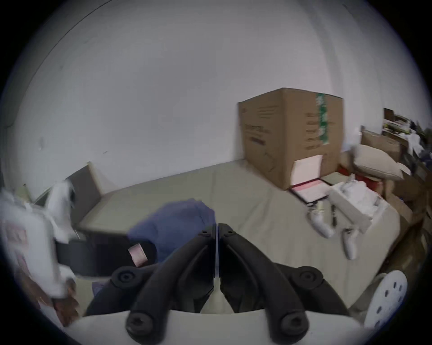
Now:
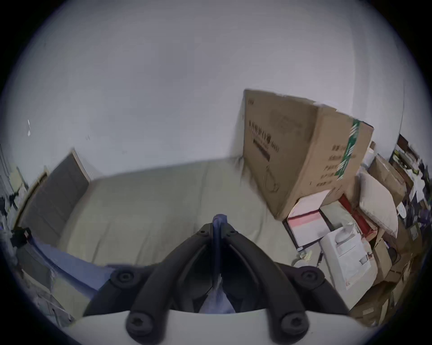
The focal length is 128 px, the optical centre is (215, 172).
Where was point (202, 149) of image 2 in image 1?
[209, 156]
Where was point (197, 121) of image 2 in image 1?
[203, 131]
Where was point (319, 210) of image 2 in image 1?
[320, 178]
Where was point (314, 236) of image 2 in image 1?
[321, 194]
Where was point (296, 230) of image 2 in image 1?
[302, 192]
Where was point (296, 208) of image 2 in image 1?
[294, 172]
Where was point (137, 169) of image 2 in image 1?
[152, 179]
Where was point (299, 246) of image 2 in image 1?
[308, 203]
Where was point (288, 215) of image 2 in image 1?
[291, 183]
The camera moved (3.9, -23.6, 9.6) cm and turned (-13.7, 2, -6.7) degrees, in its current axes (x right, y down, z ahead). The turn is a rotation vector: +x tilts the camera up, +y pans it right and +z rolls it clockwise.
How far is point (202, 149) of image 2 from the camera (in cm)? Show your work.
In image 1: (209, 156)
Lens distortion: small
Without the rotation = (209, 156) rotated by (13.7, -2, 6.7) degrees = (208, 122)
Disparity in y = 122 - 149 = -27 px
Pixels from centre = 122 - 172 = -50 px
Depth = (focal length * move down - pixels from centre * move ahead) / disparity = (128 * (-23.6) - (-50) * 9.6) / (-27) = (-3020.8 - (-480)) / (-27) = -2540.8 / (-27) = 94.1 cm
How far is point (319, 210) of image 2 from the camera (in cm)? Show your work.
In image 1: (320, 178)
Lens distortion: too large to triangulate
Depth by eye: about 52.7 cm
